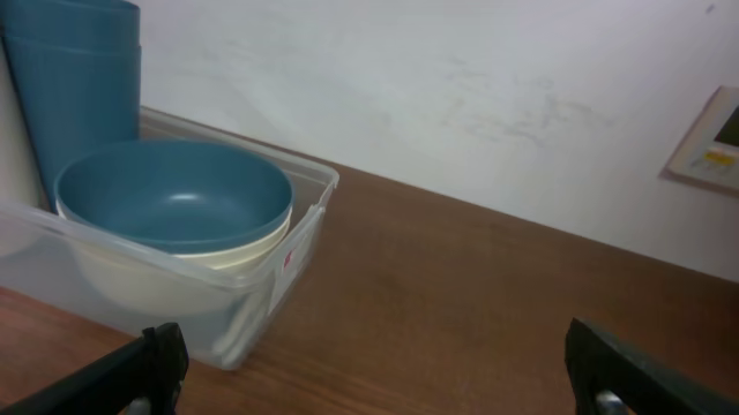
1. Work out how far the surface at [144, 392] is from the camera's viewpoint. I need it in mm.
The depth is 80 mm.
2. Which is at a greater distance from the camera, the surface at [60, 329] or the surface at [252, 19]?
That's the surface at [252, 19].
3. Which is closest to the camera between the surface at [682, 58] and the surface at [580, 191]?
Looks like the surface at [682, 58].
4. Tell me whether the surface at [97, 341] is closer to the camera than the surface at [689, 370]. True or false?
true
